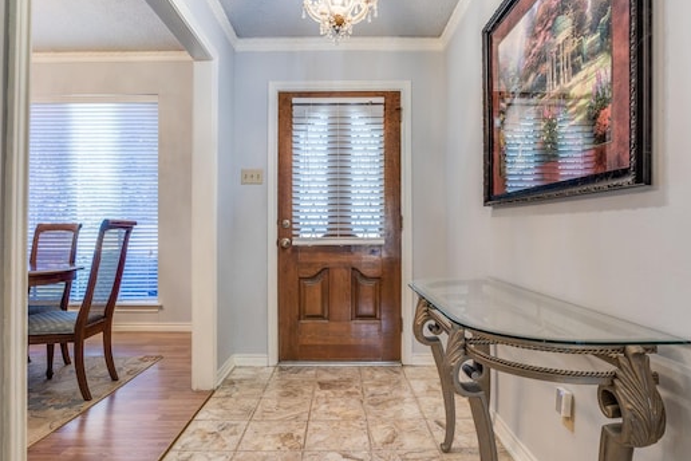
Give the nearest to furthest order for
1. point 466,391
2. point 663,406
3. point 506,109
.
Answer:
point 663,406 < point 466,391 < point 506,109

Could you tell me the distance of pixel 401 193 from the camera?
9.23 feet

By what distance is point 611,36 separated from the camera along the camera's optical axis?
1.02 m

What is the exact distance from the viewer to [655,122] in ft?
3.02

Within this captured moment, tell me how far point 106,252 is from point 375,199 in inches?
71.8

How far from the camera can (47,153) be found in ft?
11.9

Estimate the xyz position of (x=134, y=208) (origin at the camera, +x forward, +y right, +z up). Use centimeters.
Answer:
(363, -201, 21)

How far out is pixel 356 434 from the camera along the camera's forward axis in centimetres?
186

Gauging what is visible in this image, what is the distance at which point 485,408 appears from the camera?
1.12 metres

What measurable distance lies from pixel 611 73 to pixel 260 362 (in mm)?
2647

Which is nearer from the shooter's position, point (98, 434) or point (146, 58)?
point (98, 434)

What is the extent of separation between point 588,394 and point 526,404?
46 cm

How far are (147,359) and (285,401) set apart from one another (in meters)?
1.36

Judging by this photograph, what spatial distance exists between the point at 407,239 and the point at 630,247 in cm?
183

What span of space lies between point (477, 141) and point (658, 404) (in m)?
1.58

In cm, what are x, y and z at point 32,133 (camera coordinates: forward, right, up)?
(364, -298, 92)

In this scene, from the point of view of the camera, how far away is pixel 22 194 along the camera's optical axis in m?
0.95

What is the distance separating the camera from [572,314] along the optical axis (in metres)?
1.09

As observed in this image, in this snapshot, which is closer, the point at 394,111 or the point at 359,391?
the point at 359,391

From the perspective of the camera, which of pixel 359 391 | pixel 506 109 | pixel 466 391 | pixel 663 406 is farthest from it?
pixel 359 391

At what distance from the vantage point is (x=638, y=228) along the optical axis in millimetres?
978

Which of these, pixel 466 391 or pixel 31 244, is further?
pixel 31 244

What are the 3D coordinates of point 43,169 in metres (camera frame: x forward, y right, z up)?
(3.61, -2.86, 0.58)
